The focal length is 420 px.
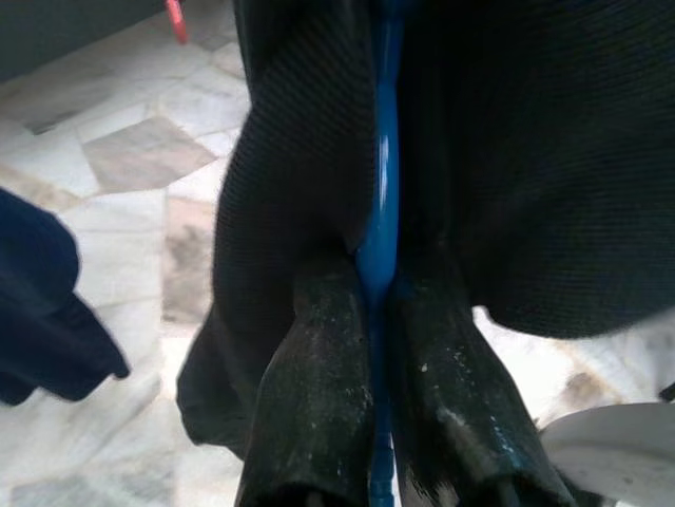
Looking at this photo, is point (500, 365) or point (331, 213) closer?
point (500, 365)

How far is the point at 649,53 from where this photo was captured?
5.8 cm

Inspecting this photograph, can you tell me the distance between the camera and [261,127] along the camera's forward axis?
7.3 centimetres

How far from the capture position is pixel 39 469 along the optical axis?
717mm

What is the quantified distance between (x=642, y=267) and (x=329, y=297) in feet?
0.173

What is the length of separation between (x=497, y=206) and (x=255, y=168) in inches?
1.83

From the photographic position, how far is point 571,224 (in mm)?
74

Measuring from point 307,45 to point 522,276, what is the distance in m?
0.057

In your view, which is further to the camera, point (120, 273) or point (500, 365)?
point (120, 273)

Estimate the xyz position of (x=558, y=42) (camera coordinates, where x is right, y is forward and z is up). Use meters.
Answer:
(0.032, 0.061, 0.031)

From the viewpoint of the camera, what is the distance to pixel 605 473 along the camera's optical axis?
36.9 centimetres

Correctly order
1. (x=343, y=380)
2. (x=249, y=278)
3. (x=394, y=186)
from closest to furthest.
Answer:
(x=343, y=380) < (x=394, y=186) < (x=249, y=278)

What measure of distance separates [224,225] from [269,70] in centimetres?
3.9

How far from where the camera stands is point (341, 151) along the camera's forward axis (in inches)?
2.84

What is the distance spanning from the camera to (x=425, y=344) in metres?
0.062

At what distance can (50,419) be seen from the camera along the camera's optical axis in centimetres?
75.5

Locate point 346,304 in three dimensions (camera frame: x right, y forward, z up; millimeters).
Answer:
(1, 70, -8)

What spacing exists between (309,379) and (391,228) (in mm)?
34

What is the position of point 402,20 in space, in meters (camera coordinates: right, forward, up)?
(0.010, 0.070, 0.039)

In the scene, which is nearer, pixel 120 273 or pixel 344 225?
pixel 344 225

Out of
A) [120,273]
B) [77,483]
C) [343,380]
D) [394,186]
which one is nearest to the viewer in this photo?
[343,380]

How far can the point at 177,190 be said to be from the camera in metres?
0.985
